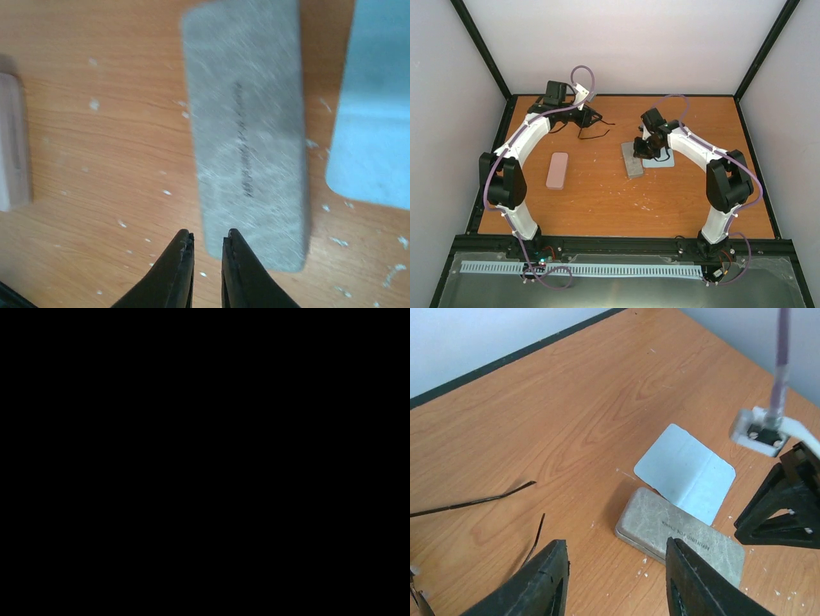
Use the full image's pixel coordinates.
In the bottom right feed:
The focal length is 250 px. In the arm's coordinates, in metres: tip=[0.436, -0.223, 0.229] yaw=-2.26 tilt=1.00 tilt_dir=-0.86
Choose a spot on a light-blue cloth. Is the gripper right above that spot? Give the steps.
Light-blue cloth: at (685, 472)
Spot straight below the gripper: (566, 593)
Offset right in the image ≈ 0.172 m
Offset up in the image ≈ 0.175 m
Image right, in the arm's axes = (cos(yaw), sin(yaw)) = (cos(-2.26), sin(-2.26)) = (-0.636, -0.772)
Image up, in the arm's axes = (-sin(yaw), cos(yaw)) = (0.772, -0.636)
Move = offset right × image right + offset up × image up = 0.172 × (-0.636, -0.772) + 0.175 × (0.772, -0.636) = (0.026, -0.244) m
Target = tip + move = (0.436, -0.223) + (0.026, -0.244) = (0.462, -0.467) m
Distance to move = √(0.026² + (-0.244)²) = 0.245 m
Lined up (within 0.02 m)? 0.245 ≥ 0.02, so no
